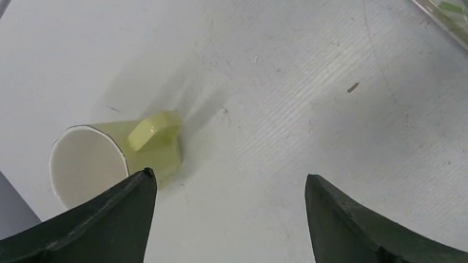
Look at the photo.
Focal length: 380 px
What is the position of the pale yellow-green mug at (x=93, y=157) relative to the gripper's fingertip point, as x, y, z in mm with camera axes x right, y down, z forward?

(-122, -1, 174)

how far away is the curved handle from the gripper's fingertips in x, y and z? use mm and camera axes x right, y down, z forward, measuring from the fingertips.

(-56, -28, 147)

